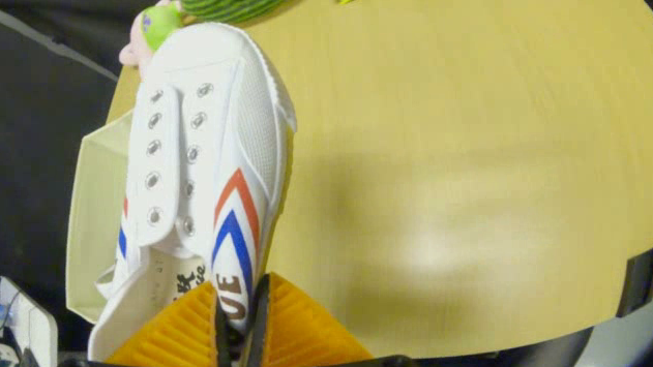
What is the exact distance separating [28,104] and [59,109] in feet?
0.391

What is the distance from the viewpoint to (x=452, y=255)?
0.315 metres

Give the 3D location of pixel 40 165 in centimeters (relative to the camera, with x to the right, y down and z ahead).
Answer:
(-94.6, -3.8, 81.9)

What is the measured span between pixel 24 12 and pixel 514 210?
1.205 m

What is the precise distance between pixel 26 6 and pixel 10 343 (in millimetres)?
1319

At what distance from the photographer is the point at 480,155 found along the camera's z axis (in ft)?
1.084

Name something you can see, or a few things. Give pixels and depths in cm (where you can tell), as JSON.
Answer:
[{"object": "shoe", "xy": [204, 172]}, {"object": "pale box", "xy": [97, 213], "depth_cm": 37.8}, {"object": "bench", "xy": [499, 161], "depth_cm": 32.0}]

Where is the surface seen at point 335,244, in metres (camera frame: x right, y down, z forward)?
(0.013, 0.078, 0.371)

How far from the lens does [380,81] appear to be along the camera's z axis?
408 millimetres

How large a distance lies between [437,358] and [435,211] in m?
0.179

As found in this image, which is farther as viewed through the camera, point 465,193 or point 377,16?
point 377,16

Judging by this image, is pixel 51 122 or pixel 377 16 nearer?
pixel 377 16

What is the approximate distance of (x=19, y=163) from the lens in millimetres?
743

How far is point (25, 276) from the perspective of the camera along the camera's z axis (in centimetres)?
83.1

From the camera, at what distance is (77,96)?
0.856 meters

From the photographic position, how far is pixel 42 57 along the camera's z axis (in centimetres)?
69.1

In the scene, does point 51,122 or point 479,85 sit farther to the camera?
point 51,122

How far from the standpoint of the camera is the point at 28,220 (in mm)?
821
